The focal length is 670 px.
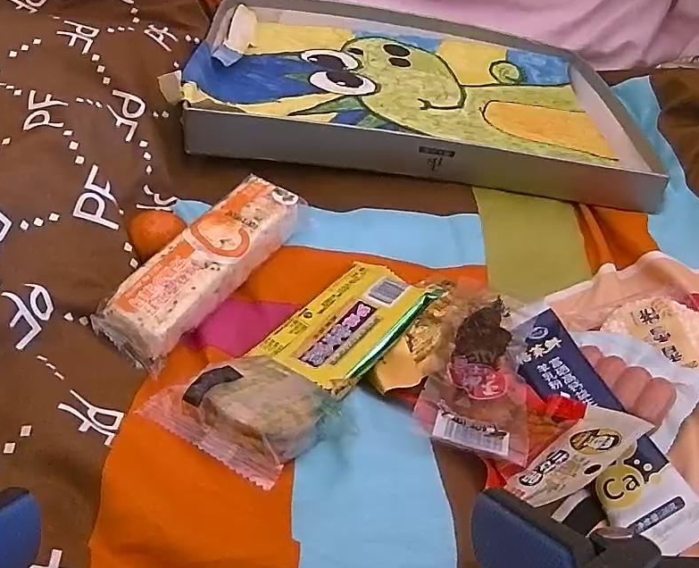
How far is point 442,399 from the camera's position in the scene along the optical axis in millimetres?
292

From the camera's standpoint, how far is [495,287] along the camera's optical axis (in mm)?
408

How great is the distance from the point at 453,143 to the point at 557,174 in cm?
7.7

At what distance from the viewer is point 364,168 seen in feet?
1.443

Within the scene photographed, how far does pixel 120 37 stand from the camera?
0.420 m

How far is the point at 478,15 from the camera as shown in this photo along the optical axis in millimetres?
645

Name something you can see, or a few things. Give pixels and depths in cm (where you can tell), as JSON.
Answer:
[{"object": "clear-wrapped round biscuit", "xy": [253, 406]}, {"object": "red-labelled clear packet", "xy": [477, 380]}, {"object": "long orange-and-white cracker pack", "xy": [200, 269], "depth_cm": 31.6}, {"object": "yellow-green bar wrapper", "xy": [347, 328], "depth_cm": 32.8}, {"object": "frog drawing", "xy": [421, 90], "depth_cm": 55.2}, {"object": "striped orange-and-blue cartoon bedsheet", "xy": [364, 548], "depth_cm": 22.4}]

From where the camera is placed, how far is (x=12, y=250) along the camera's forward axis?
297mm

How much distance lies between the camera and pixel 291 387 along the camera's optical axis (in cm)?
27.7

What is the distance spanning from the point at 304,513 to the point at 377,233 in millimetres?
206

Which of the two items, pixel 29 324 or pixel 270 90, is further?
pixel 270 90

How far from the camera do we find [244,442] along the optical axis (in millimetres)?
248

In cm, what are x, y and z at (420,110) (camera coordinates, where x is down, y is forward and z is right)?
(-13.9, 52.4, 5.9)

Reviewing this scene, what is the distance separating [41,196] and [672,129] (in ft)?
1.633

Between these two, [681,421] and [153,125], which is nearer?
[681,421]

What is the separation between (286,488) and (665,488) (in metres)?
0.165

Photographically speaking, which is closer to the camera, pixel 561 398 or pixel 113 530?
pixel 113 530

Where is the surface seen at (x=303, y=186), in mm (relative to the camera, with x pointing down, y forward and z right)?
(-64, 433, -30)
